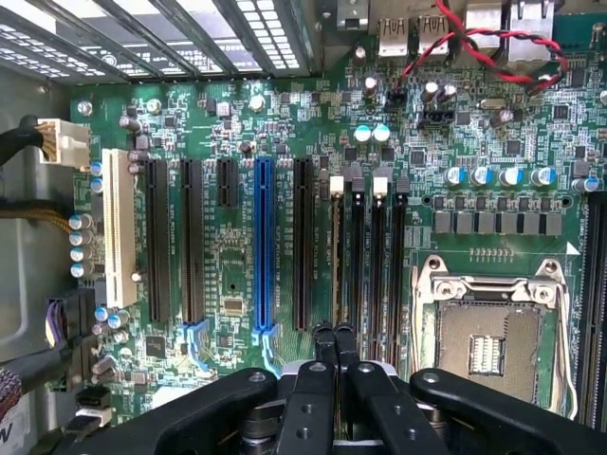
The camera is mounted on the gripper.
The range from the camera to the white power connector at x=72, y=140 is 194 millimeters.
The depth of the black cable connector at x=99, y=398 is 217 millimeters.
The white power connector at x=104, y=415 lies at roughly 219 millimeters from the camera.
